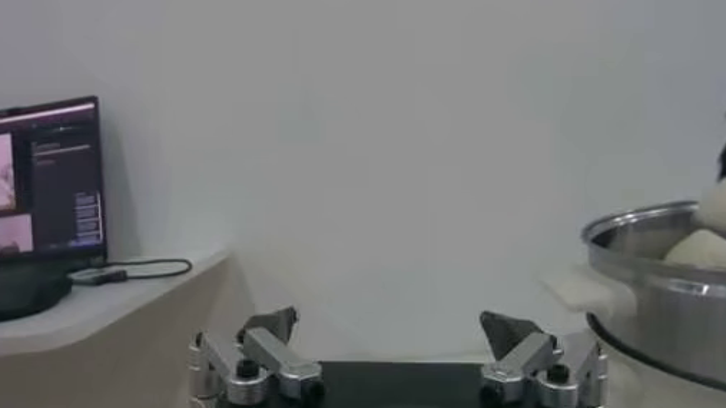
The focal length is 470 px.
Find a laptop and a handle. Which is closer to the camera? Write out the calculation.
Laptop: at (7, 202), depth ≈ 73.6 cm
Handle: at (590, 292), depth ≈ 34.3 cm
Depths: 34.3 < 73.6
Closer to the camera: handle
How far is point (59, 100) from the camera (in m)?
0.729
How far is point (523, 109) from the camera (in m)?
0.657
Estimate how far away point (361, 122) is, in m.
0.690
